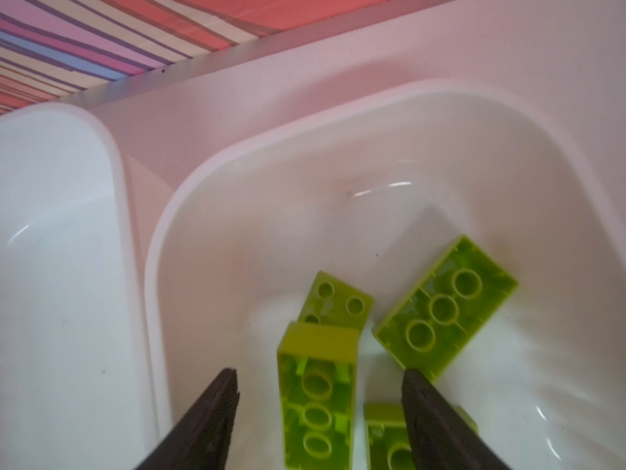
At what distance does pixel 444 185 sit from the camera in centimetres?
14.6

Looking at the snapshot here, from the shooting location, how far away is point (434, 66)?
17.2cm

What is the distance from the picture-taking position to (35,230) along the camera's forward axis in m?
0.186

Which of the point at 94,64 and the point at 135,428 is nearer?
the point at 135,428

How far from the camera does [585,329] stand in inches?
3.91

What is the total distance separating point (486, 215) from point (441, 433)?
0.343 feet

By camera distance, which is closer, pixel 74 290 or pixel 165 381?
pixel 165 381

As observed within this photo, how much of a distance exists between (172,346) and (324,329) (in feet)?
0.198

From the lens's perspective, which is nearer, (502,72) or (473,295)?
(473,295)

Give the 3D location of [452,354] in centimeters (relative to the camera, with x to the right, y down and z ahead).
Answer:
(6.4, 5.1, 11.9)

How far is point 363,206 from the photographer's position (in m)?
0.156

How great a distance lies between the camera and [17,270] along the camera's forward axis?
0.184 meters

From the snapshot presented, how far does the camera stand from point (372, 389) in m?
0.142

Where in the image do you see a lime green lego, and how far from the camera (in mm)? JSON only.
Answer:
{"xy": [318, 390], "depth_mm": 108}

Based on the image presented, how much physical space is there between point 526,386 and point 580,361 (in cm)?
3.5

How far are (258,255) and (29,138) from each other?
129 millimetres

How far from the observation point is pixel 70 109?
12.4 cm

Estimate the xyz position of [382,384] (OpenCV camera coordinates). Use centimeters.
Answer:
(3.7, 7.5, 14.2)
